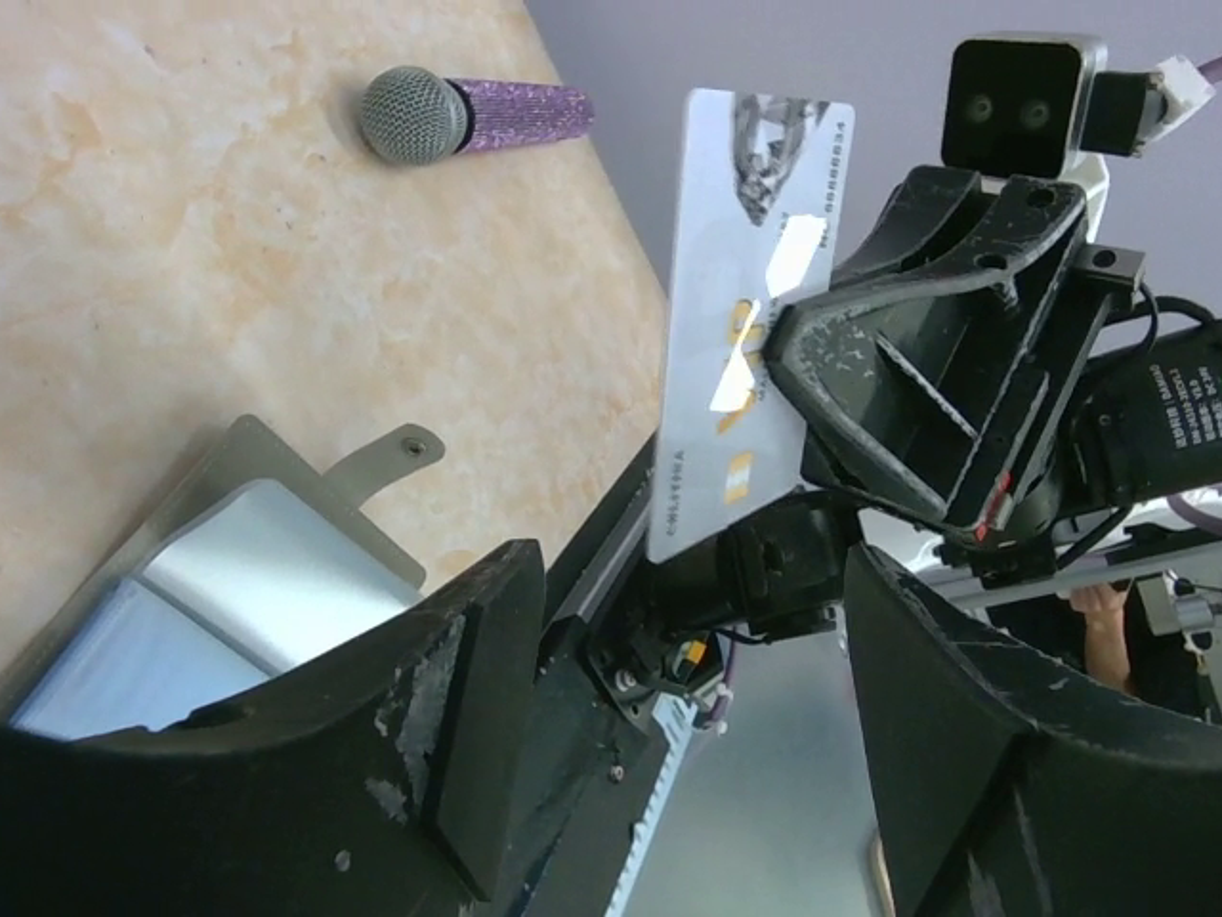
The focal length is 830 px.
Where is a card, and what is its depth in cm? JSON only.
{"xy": [766, 142], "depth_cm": 14.5}
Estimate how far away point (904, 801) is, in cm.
10.4
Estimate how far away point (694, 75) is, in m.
0.682
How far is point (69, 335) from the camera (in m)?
0.282
